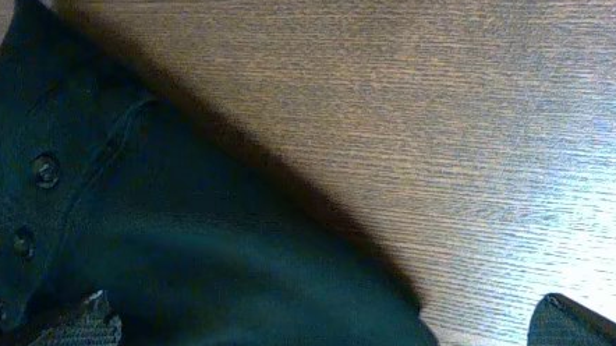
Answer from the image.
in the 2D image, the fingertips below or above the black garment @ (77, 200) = below
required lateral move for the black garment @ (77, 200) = left
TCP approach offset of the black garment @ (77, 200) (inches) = 2.9
